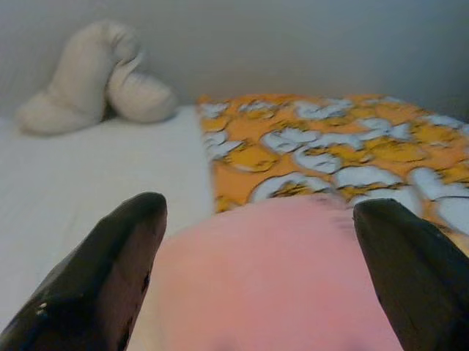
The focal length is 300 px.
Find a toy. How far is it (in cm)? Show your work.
Position in the image: (91, 77)
Edge pixels: (87, 26), (98, 122)
Size in pixels = sqrt((98 - 87)^2 + (122 - 26)^2) = 97 px
Real size: about 27.6 cm
Depth = focal length * real size / size in pixels = 300 * 27.6 / 97 = 85.4 cm
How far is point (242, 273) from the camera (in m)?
0.241
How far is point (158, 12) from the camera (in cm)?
93.9
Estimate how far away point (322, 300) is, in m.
0.206
